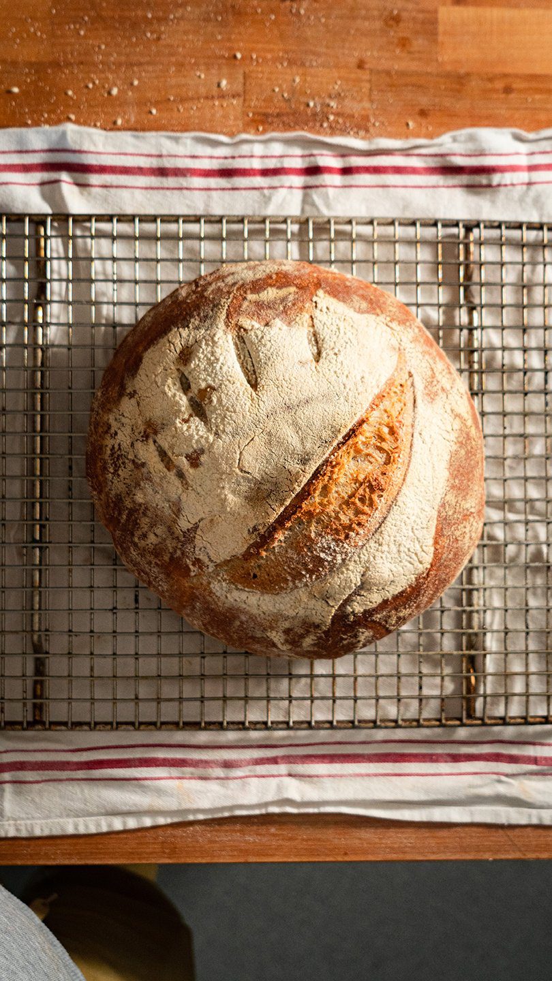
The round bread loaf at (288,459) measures 0.230 m across.
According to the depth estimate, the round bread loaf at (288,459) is 0.546 m from the camera.
